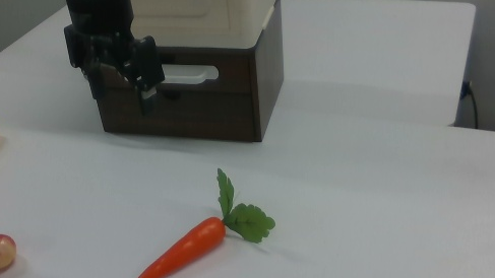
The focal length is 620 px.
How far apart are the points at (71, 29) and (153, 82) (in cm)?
14.2
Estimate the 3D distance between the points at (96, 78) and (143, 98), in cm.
9.4
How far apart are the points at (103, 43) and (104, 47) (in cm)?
0.5
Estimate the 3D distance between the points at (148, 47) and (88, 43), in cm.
9.5
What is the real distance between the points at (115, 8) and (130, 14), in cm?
2.9
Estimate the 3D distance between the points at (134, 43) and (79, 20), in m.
0.069
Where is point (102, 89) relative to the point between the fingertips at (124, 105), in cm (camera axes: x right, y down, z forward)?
-3.3, -2.1, 2.3
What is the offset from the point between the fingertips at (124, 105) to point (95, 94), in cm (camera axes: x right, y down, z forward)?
-4.1, -1.4, 1.6
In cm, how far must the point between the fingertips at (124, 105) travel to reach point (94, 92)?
4.8
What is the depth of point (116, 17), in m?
0.718
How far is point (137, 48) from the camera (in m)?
0.713
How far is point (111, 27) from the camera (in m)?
0.720
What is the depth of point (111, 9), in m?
0.710
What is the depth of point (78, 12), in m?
0.715
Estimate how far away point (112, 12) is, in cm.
71.2
